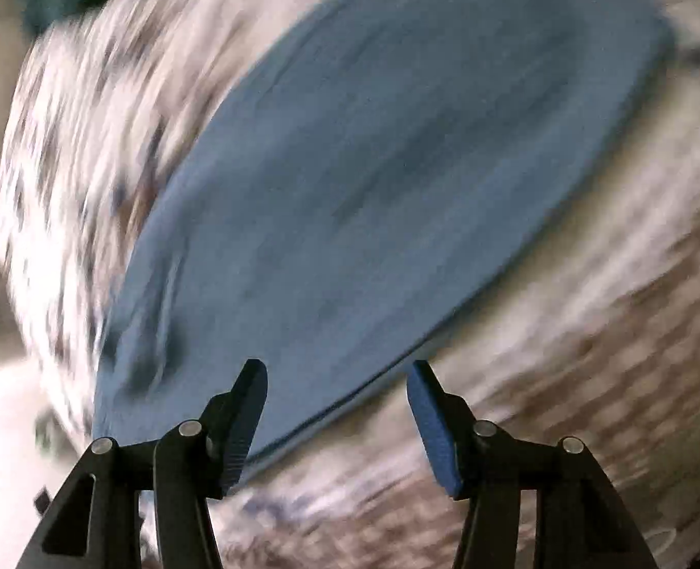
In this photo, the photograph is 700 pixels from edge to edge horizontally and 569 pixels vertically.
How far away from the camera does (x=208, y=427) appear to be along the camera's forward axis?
7.2 centimetres

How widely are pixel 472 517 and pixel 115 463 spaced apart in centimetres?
8.3

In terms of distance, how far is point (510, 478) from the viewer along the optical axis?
5.3 cm

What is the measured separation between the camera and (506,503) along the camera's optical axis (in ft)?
0.153

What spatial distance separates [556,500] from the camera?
47 mm

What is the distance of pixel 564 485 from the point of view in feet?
0.162

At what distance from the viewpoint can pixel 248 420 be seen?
9.2 cm

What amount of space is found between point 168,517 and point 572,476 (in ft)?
0.289

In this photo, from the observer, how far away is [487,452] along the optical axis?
0.206ft

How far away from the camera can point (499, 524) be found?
42 millimetres

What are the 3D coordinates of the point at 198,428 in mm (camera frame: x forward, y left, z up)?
(68, 39, -37)

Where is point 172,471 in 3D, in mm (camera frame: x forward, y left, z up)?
(51, 38, -40)

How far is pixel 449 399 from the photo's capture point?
0.290 feet

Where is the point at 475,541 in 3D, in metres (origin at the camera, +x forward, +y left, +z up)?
(0.039, -0.023, -0.046)
